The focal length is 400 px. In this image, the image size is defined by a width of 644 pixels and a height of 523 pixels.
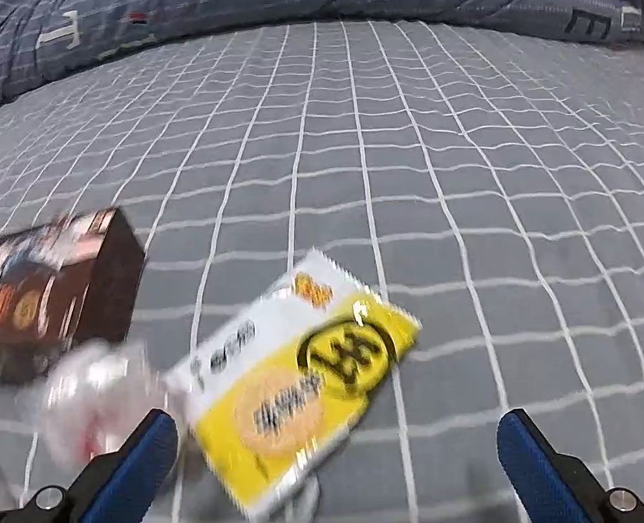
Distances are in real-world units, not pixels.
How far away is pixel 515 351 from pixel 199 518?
16.5cm

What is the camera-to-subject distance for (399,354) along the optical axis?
17.4 centimetres

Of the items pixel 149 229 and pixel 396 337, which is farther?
pixel 149 229

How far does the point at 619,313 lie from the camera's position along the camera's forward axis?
0.185 metres

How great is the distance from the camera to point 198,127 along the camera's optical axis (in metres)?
0.379

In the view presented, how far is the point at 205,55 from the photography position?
1.916 ft

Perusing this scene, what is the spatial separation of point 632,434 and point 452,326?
113 millimetres

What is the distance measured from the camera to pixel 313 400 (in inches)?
6.25

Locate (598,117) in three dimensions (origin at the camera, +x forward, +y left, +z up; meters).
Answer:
(0.354, -0.310, 0.175)

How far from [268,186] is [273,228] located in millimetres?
48

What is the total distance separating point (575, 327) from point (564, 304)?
0.016 metres

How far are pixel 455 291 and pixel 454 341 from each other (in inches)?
1.22

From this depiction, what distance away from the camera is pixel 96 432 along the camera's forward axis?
125 millimetres

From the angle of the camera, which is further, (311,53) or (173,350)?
(311,53)

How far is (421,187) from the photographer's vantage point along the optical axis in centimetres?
26.7

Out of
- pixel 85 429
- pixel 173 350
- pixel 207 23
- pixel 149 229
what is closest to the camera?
pixel 85 429

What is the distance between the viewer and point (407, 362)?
0.178 meters

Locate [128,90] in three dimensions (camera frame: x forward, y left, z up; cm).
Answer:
(52.3, 29.6, 27.0)

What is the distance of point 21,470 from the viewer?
14.8cm

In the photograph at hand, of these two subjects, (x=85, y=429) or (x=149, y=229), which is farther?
(x=149, y=229)

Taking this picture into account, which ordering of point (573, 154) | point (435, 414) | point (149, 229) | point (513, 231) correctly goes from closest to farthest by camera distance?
point (435, 414) < point (513, 231) < point (149, 229) < point (573, 154)

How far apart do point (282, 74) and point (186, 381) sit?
420 mm

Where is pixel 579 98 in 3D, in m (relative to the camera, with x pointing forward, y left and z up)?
(0.400, -0.321, 0.219)
